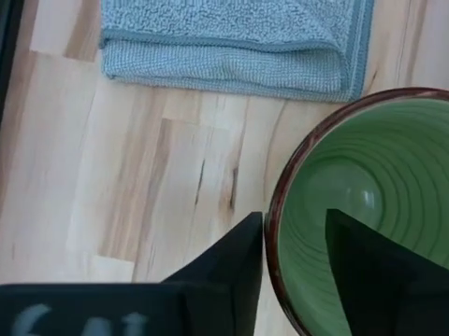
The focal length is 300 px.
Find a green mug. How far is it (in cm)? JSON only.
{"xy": [416, 161], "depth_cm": 13.1}
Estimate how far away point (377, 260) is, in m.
0.068
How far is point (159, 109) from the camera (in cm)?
18.7
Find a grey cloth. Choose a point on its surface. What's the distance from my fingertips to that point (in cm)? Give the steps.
Where the fingertips would meet: pixel (293, 223), depth: about 11.0 cm
Grey cloth: pixel (275, 48), depth: about 16.9 cm
Forward = object depth - fingertip depth = 16.9 - 11.0 = 5.9 cm
Right of the fingertips: about -0.4 cm
Down from the fingertips: about -8.8 cm
Straight-line distance = sqrt(forward^2 + right^2 + down^2) = sqrt(5.9^2 + (-0.4)^2 + (-8.8)^2) = 10.6 cm
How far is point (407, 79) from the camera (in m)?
0.192
